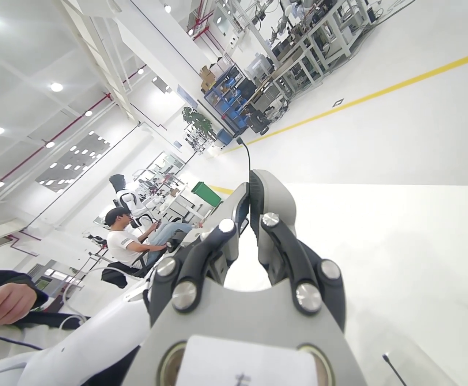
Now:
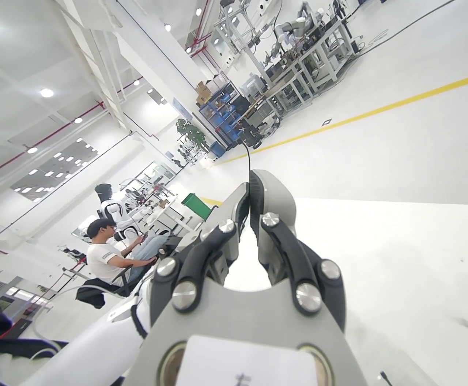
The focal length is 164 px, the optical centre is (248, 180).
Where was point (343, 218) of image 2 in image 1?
[350, 203]
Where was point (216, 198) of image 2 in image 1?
[225, 186]
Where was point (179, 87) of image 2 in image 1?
[183, 74]
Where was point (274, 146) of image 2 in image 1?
[282, 131]
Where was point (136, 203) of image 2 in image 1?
[149, 192]
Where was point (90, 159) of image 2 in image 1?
[104, 151]
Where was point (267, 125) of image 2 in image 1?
[274, 110]
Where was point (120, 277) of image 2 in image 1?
[138, 260]
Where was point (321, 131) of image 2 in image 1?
[332, 112]
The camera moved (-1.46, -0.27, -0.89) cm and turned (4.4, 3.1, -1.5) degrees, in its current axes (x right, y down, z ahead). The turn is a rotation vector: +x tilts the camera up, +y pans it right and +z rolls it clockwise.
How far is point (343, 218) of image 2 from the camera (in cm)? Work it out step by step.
Same point in image 1: (350, 203)
Lens distortion: small
Corrected for the turn = (350, 203) rotated by (-4.4, -3.1, 1.5) degrees = (339, 218)
Shift in x = 339 - 343 = -4 px, too small to triangulate
Depth by eye ~ 39.3 cm
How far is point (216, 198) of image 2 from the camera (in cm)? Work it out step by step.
Same point in image 1: (225, 186)
Lens distortion: small
Corrected for the turn = (225, 186) rotated by (-4.4, -3.1, 1.5) degrees = (215, 198)
Shift in x = 215 - 216 = -1 px, too small to triangulate
Depth by eye ~ 316.0 cm
